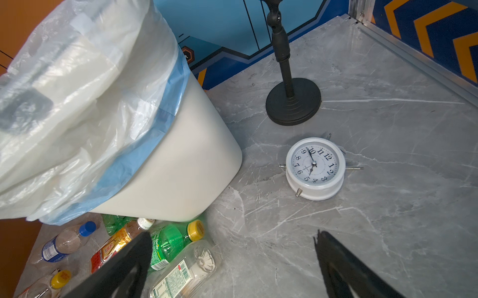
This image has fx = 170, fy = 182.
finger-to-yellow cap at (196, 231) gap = 222 millimeters.
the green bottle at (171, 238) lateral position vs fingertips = Left 104 millimeters.
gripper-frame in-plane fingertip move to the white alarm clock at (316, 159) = Right 131 millimeters, down 49 millimeters.
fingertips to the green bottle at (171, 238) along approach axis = 131 millimeters.
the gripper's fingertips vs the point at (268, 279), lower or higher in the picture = Higher.
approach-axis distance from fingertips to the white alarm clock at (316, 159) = 159 millimeters.
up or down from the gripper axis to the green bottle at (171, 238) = Down.
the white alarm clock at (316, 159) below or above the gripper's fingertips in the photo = Above.
